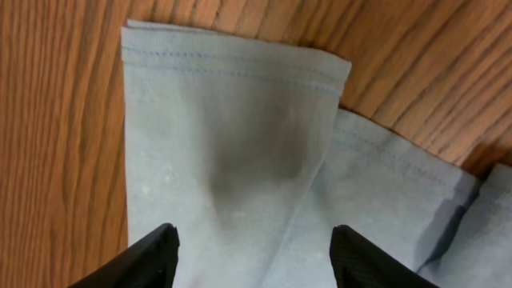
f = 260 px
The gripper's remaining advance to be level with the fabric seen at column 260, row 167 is 4.4cm.
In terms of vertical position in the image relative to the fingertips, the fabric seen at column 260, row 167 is further up.
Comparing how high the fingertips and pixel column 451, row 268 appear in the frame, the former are higher.
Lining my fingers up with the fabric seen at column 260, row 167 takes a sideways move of 0.3cm right.
